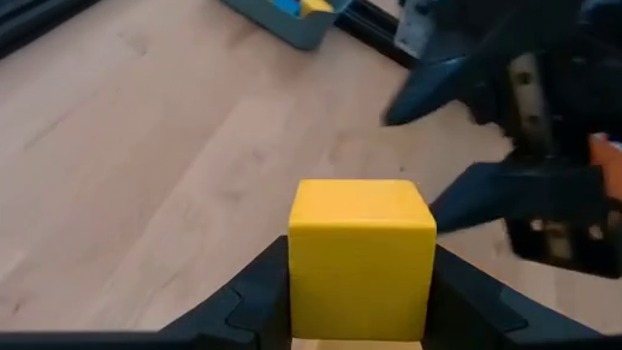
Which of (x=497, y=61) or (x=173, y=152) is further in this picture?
(x=173, y=152)

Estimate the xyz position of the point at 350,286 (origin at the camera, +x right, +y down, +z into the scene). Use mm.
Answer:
(8, 24, 81)

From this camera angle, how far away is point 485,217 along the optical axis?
149 mm

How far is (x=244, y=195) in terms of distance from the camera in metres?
0.31

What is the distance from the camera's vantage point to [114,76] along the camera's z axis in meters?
0.33

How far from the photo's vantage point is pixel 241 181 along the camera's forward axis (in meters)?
0.32

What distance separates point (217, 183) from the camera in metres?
0.31

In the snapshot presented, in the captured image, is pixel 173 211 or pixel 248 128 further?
pixel 248 128

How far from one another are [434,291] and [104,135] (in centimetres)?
28.3

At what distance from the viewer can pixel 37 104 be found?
0.934 feet

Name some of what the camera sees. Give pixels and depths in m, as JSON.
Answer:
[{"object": "cube", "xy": [360, 256], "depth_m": 0.079}]

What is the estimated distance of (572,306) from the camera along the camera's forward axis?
0.39 metres

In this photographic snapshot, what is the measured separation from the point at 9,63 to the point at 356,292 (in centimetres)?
33.6

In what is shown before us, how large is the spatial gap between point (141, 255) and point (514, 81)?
0.776ft

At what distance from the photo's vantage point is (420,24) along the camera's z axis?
1.878 feet

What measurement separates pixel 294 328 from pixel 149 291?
190 mm

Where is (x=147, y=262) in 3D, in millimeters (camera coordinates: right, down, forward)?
(-106, 57, 251)

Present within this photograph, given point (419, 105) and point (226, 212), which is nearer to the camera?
point (419, 105)
